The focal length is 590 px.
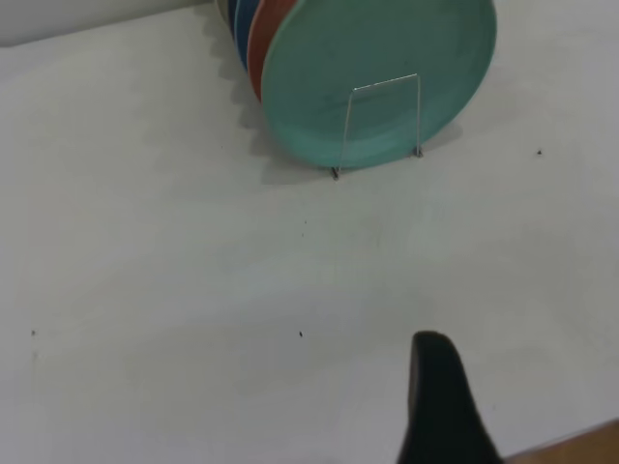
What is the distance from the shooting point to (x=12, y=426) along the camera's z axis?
1.252 ft

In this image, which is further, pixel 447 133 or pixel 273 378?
pixel 447 133

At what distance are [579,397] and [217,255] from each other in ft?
0.876

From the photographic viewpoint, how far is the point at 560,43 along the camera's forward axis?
0.586 metres

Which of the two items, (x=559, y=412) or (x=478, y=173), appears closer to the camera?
(x=559, y=412)

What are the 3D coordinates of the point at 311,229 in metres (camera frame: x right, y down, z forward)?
(-0.004, -0.007, 0.463)

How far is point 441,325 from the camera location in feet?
1.339

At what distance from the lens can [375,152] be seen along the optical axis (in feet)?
1.647

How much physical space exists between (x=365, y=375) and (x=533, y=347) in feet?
0.371

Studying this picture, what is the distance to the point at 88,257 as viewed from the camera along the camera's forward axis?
0.456 meters

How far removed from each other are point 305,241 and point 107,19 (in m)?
0.372

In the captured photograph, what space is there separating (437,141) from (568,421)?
9.93 inches

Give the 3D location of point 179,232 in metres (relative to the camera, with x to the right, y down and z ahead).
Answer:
(-0.108, -0.005, 0.466)

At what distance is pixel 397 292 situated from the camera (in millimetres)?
426

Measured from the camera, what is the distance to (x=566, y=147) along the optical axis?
50.2 centimetres

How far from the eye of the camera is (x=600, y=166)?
0.487 metres
